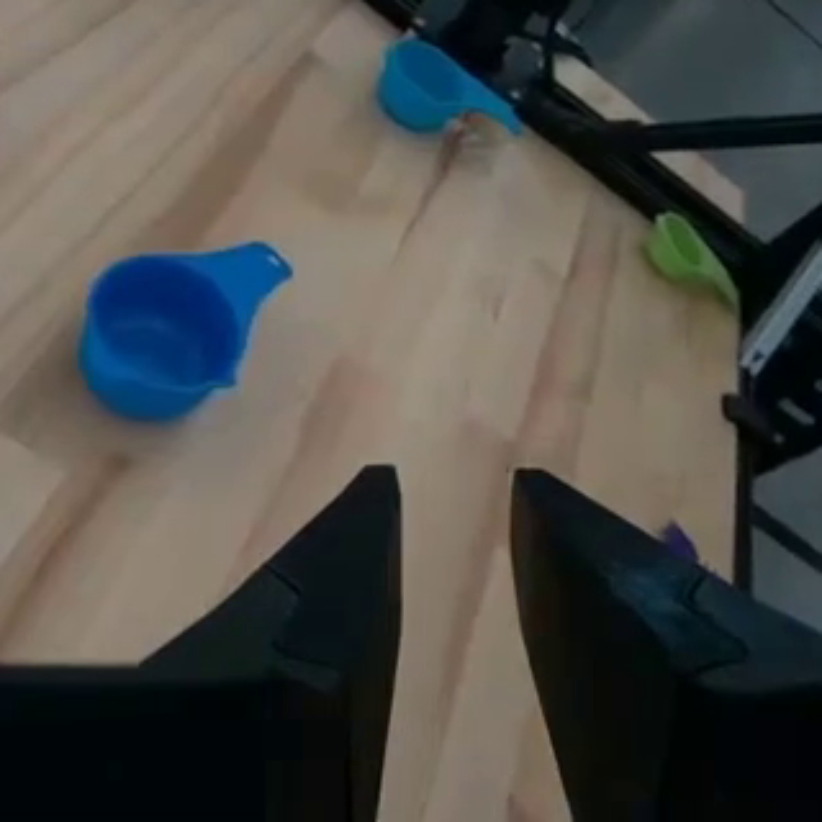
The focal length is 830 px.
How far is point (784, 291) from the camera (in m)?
0.79
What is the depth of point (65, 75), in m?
0.53
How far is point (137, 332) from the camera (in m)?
0.45
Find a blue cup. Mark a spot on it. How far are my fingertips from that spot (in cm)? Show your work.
Where the fingertips would meet: at (467, 514), depth ≈ 11.0 cm
Blue cup: at (175, 304), depth ≈ 45.0 cm
Ahead = object depth - fingertip depth = 45.0 - 11.0 = 34.0 cm
Right of the fingertips ≈ -12.6 cm
Down from the fingertips ≈ -5.4 cm
Distance = √(ahead² + right² + down²) = √(34.0² + (-12.6)² + (-5.4)²) = 36.7 cm
